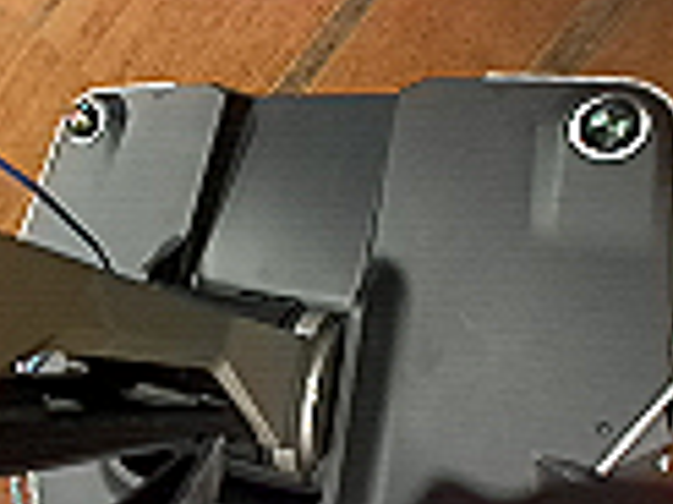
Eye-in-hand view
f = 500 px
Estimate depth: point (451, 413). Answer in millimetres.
~380 millimetres
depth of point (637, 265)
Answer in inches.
~15.0 inches
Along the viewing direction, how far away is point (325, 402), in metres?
~0.369 metres
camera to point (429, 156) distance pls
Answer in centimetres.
~43.0 centimetres
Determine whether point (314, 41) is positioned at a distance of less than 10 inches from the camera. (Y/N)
N
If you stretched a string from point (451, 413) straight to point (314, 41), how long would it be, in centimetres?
~64.6 centimetres
